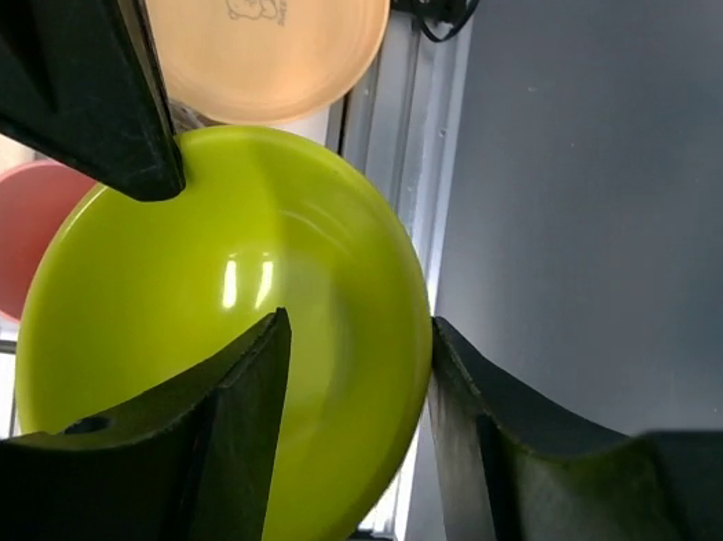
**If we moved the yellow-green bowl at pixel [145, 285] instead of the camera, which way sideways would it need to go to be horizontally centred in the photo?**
right

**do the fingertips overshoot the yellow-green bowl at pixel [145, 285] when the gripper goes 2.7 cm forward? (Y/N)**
Y

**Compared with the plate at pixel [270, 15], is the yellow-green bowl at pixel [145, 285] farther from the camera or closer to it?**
closer

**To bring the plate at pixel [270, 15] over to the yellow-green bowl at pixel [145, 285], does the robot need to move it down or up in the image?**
down

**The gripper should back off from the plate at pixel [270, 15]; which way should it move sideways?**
right

